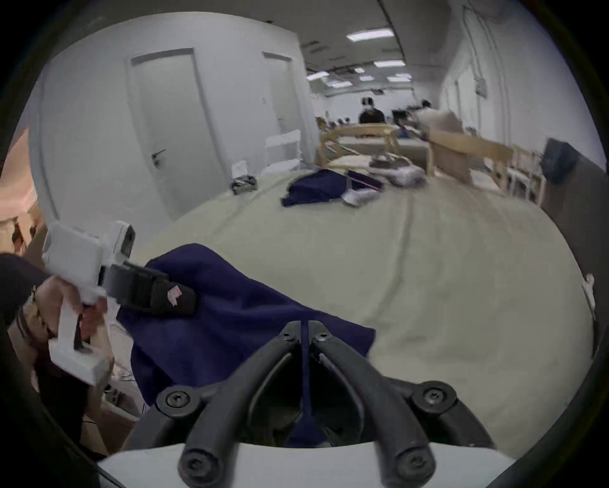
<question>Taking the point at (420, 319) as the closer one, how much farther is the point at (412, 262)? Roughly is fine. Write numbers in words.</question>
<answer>ten centimetres</answer>
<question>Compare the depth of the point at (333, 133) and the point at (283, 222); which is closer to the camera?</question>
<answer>the point at (283, 222)</answer>
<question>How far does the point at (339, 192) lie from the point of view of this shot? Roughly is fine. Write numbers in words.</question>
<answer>sixty-two centimetres</answer>
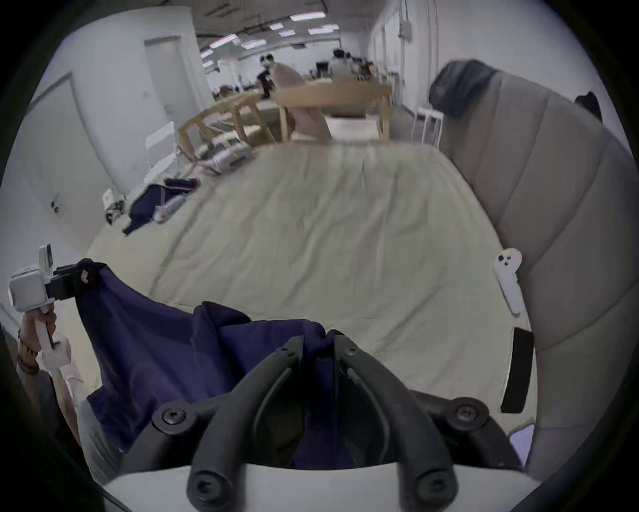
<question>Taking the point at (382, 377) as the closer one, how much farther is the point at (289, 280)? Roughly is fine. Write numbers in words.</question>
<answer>twenty-six centimetres</answer>
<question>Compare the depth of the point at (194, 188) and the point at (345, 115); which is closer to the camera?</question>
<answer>the point at (194, 188)</answer>
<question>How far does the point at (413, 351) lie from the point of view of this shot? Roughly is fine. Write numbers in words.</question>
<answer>twenty-three centimetres</answer>
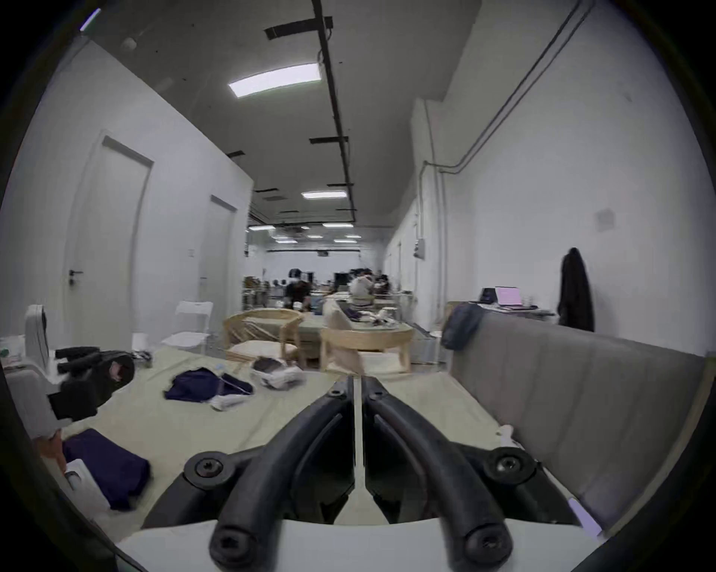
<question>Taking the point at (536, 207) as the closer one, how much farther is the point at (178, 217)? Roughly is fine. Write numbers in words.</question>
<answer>thirty-six centimetres</answer>
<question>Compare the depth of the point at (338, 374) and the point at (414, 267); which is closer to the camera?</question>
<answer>the point at (338, 374)</answer>
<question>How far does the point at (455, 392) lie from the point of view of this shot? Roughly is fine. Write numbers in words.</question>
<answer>eighty centimetres</answer>
